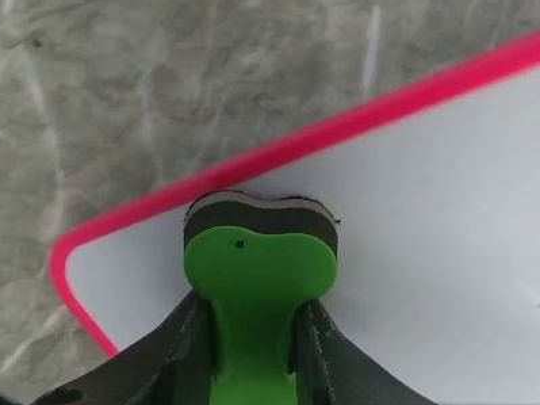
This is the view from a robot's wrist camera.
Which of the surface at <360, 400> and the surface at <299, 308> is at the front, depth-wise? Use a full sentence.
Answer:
Weighing the surface at <360, 400> against the surface at <299, 308> for camera distance, the nearer is the surface at <360, 400>.
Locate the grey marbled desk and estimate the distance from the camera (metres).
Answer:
<119, 58>, 0.180 meters
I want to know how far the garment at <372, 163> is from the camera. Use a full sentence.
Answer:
No garment in view, so I can't say.
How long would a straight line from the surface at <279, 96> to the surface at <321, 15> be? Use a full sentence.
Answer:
The vector from the surface at <279, 96> to the surface at <321, 15> has a length of 0.034 meters.
